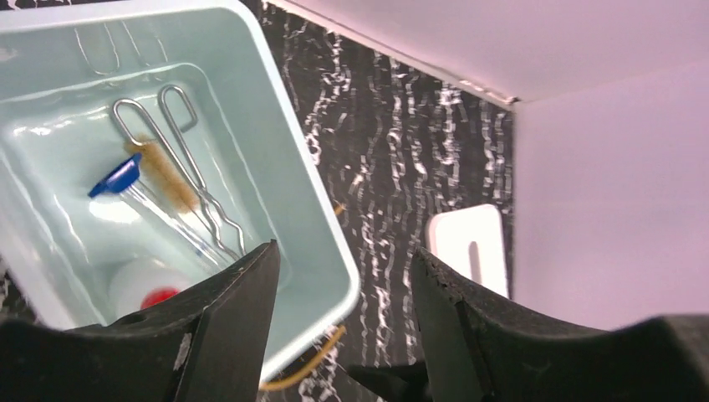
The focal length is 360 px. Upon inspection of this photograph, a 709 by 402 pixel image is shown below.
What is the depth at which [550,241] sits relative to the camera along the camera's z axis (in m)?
0.777

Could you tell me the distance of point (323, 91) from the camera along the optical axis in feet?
1.669

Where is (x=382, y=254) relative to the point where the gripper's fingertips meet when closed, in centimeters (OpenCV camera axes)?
(5.6, 5.9, 41.5)

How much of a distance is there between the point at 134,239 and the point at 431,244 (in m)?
0.449

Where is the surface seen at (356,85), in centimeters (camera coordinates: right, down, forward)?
(1.3, -17.9, 54.6)

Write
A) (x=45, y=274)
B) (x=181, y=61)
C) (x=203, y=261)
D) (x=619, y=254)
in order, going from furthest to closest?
(x=619, y=254) > (x=203, y=261) > (x=181, y=61) > (x=45, y=274)

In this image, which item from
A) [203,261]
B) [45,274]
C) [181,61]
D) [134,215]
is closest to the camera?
[45,274]

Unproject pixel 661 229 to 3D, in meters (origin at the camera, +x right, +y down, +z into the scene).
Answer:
(0.558, 0.045, 0.635)

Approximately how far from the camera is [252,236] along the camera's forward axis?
411 millimetres

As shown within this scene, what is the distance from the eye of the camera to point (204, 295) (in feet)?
0.289

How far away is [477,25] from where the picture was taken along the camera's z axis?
0.553 metres

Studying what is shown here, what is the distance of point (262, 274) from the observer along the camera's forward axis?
0.117 m

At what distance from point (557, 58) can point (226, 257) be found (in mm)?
654

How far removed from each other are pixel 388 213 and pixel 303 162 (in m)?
0.284

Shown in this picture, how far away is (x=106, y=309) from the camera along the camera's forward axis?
1.044 feet

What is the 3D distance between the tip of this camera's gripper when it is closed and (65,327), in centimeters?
18.6

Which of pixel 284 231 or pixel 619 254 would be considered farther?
pixel 619 254

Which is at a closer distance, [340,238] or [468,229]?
[340,238]

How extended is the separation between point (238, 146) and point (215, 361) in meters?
0.329

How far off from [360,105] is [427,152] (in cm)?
16.2

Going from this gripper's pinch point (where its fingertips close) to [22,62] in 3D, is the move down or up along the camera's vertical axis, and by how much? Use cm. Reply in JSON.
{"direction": "up", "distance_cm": 10.9}

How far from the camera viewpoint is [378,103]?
572mm

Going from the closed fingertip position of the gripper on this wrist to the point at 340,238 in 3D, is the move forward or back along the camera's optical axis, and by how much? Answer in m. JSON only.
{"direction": "forward", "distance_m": 0.185}

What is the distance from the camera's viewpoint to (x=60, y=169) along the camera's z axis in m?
0.321

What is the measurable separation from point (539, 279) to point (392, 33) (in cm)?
59.9

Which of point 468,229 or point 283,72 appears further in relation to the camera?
point 468,229

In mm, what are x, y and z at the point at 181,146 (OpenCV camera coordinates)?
(-178, -62, 385)
